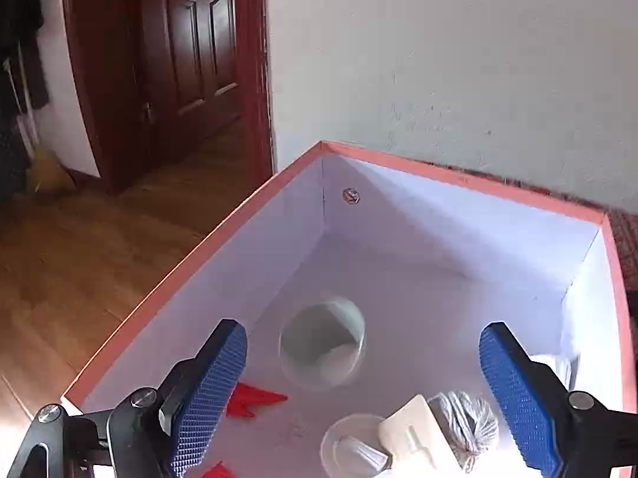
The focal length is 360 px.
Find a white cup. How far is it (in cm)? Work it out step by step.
Location: (323, 351)
Edges: (280, 354), (366, 335)
Apparent size = sqrt((366 - 280)^2 + (354 - 335)^2) = 88 px
Physical size: about 8.5 cm
Depth = focal length * physical size / apparent size = 360 * 8.5 / 88 = 34.8 cm
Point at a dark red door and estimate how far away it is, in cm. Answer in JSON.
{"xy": [193, 23], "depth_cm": 138.7}
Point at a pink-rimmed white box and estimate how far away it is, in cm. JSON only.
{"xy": [464, 177], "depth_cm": 36.1}
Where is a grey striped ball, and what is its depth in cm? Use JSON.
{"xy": [466, 420], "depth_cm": 22.9}
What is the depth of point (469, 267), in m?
0.408
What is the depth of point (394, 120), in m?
0.729
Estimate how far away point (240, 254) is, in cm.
30.4
